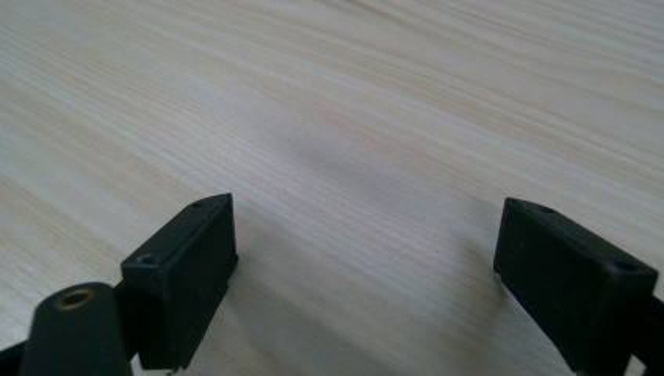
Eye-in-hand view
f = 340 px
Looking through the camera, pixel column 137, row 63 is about 14 centimeters away.
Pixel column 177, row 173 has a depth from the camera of 12 centimeters.
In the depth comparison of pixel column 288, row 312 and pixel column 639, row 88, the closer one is pixel column 288, row 312.
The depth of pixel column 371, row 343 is 9 centimeters.
